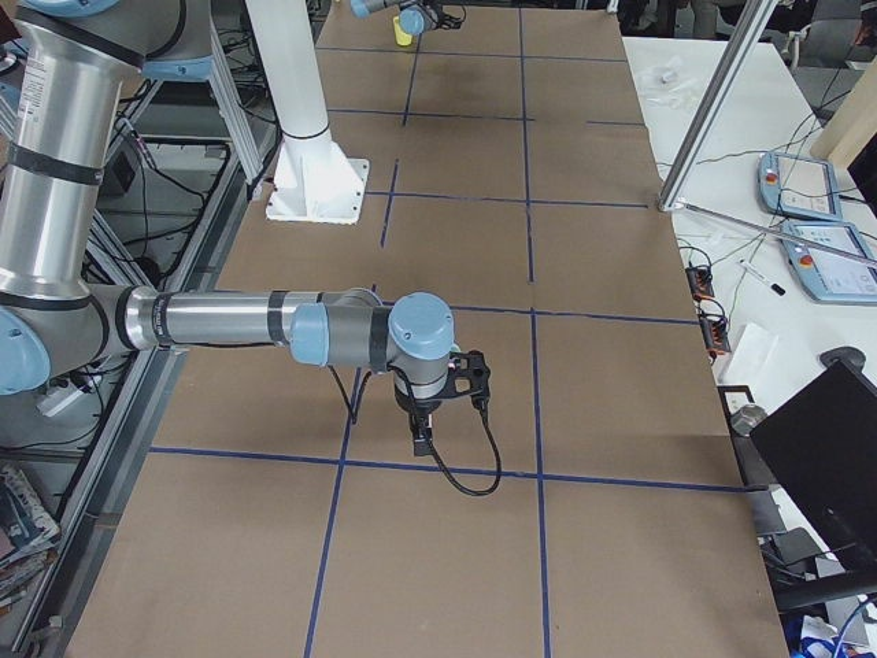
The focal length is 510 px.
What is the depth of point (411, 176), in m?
1.535
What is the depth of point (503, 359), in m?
1.162
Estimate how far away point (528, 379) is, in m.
1.134
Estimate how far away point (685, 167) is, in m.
1.294
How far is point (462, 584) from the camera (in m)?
0.897
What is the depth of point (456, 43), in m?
1.993
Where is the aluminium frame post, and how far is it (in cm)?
(751, 23), 101.5 cm
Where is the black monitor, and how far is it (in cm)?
(822, 440), 82.1 cm
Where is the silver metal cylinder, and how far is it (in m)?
(743, 421), 1.082 m
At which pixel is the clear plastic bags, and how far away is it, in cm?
(666, 87), 195.4 cm
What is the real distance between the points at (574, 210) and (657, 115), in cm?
76.0
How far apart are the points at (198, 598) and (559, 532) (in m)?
0.658
